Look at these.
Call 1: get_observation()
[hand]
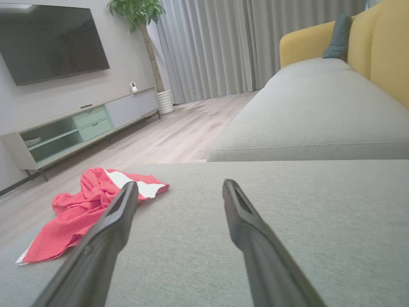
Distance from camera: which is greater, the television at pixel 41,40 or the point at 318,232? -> The television at pixel 41,40.
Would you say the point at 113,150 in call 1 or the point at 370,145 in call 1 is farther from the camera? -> The point at 113,150 in call 1.
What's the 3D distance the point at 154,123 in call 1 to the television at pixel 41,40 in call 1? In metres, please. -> ~1.63 meters.
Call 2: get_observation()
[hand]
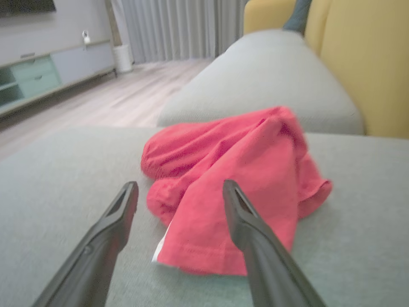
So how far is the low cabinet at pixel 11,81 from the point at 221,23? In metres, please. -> ~2.93 meters.
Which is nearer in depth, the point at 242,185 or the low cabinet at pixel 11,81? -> The point at 242,185.
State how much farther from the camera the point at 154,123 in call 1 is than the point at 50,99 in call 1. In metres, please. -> ~1.03 meters.
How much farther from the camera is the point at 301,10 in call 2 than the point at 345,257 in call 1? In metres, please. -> 1.78 meters.
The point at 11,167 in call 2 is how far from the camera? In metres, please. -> ~0.37 meters.
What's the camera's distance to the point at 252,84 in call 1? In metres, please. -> ~3.70 meters.
